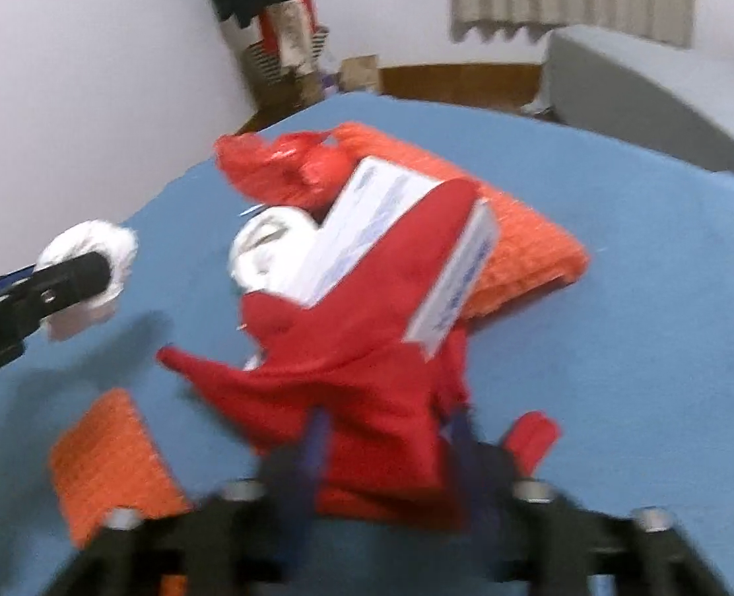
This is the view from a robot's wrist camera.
How far do you reckon the surface at (313, 478) is from the surface at (653, 482) in millimeters? Number only.
135
Is the surface at (313, 478) less than 40 mm from the camera?
nope
depth from camera for the surface at (653, 482)
(in millimeters) Number only.
120
How far is the surface at (333, 16) to the surface at (617, 524) in millimeters? Number only.
2559
Determine the distance from the surface at (339, 420) to the surface at (483, 63). (in millimeters) Number only.
2472
The surface at (333, 16) — depth in millimeters? Number only.
1953
